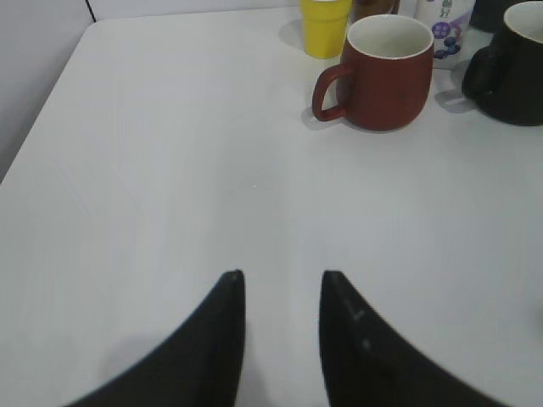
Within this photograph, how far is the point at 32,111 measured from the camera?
508mm

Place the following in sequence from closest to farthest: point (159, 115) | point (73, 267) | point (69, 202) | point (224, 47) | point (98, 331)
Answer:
point (98, 331) < point (73, 267) < point (69, 202) < point (159, 115) < point (224, 47)

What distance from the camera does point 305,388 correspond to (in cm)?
25.9

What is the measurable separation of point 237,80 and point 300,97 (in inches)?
3.17

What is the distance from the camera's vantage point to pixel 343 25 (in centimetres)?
48.8

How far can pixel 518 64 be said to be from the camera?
37.4 cm

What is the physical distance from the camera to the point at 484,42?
0.509 m

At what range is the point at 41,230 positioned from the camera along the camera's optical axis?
354mm

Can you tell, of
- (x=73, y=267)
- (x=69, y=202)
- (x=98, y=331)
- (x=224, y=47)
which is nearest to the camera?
(x=98, y=331)

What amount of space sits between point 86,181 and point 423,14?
38.0 centimetres

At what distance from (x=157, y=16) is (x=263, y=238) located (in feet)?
1.393

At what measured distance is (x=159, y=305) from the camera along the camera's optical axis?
302mm

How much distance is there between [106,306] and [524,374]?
280 mm

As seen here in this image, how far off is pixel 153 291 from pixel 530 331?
26.0 centimetres

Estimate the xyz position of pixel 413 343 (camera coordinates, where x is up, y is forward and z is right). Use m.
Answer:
(-0.101, 0.274, 0.092)

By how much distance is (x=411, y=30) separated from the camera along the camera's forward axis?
1.320 ft

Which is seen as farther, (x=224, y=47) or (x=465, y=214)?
(x=224, y=47)

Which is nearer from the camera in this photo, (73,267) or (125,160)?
(73,267)

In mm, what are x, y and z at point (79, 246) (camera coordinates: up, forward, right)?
(-46, 341, -156)

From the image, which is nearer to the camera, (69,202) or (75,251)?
(75,251)

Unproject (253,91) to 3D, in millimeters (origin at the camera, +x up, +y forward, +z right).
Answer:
(110, 470, -21)

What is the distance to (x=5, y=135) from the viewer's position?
1.549ft

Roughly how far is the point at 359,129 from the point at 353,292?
0.333m
